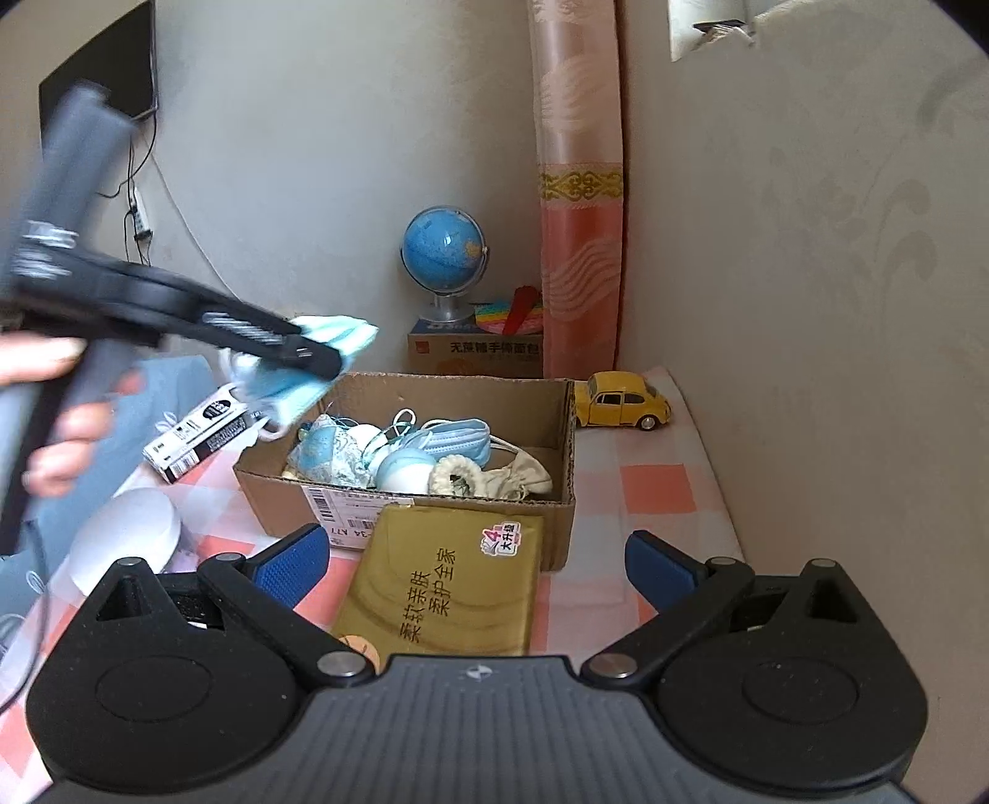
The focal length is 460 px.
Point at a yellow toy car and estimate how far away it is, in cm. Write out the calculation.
Pixel: (612, 397)
Edges: (621, 426), (624, 371)
Span in pixels = √((624 - 621)² + (426 - 371)²) = 55 px
Real span ≈ 5.0 cm
Depth = focal length × real span / span in pixels = 460 × 5.0 / 55 = 41.8 cm
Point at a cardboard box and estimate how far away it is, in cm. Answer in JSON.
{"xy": [530, 414], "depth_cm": 36.9}
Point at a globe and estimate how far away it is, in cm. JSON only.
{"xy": [444, 252], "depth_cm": 99.4}
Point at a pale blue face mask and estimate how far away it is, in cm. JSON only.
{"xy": [279, 394], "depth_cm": 20.2}
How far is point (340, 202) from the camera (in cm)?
112.5
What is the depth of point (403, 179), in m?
1.082
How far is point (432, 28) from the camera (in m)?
0.832
